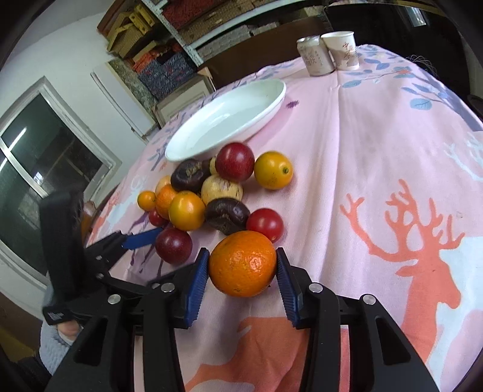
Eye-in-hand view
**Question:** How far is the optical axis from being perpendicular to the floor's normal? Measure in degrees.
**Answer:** 40

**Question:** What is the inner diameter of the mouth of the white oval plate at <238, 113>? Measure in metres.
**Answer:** 0.245

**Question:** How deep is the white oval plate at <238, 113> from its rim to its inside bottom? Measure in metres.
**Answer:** 0.030

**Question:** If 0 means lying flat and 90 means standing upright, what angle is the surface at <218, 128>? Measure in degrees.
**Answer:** 2

